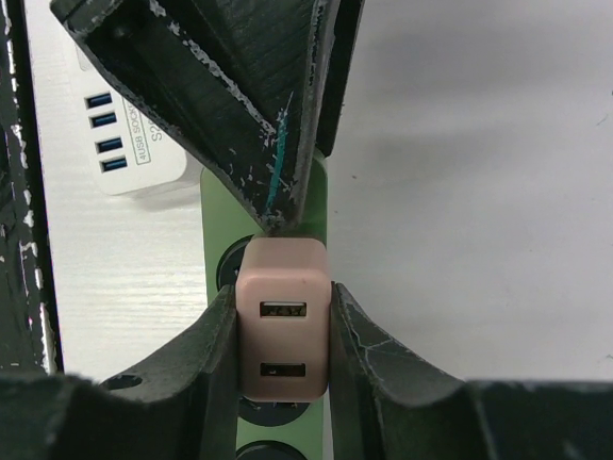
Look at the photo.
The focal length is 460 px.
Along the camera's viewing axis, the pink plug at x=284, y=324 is 12.2 cm out.
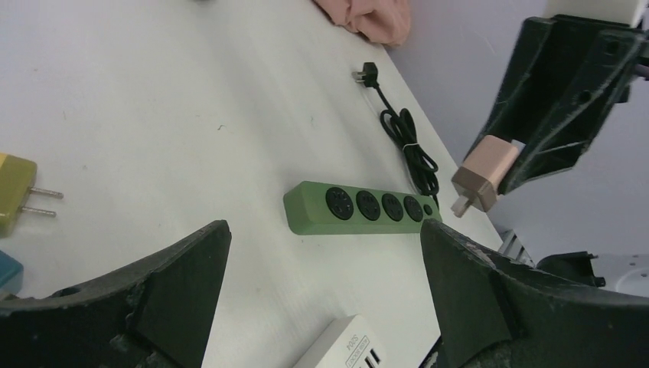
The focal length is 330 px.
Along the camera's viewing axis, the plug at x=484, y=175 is 22.9 cm out.
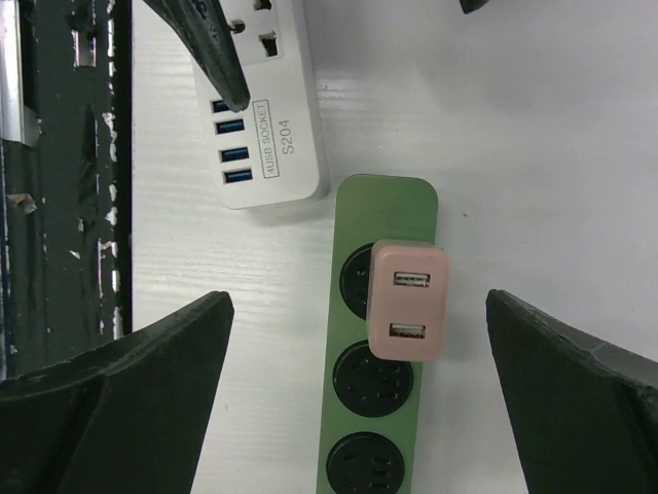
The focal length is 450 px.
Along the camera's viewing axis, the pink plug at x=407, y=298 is 15.1 cm out.
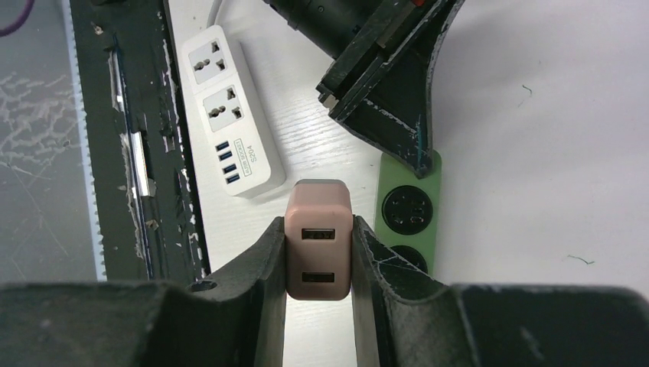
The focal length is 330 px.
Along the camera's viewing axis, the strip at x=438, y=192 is 24.7 cm out.
